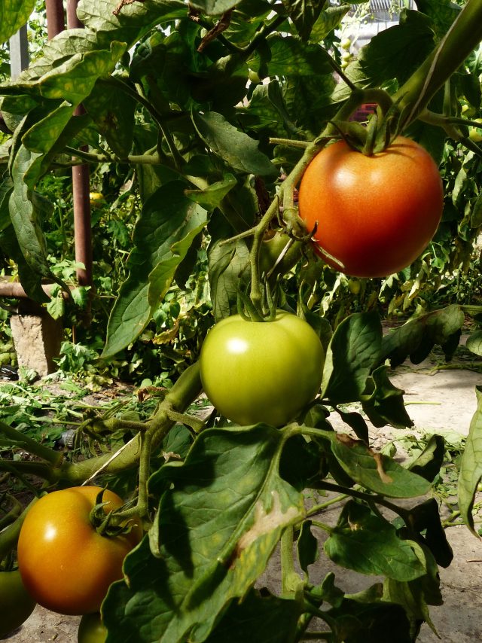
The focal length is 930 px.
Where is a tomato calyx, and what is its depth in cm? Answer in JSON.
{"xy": [375, 124], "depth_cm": 49.6}
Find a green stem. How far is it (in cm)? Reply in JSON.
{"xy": [273, 213], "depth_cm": 49.2}
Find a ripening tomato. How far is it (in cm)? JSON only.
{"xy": [372, 207], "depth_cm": 49.2}
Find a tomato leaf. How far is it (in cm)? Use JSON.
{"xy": [154, 260], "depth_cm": 51.5}
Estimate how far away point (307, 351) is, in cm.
49.4
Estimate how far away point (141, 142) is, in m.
0.663
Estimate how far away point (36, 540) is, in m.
0.521
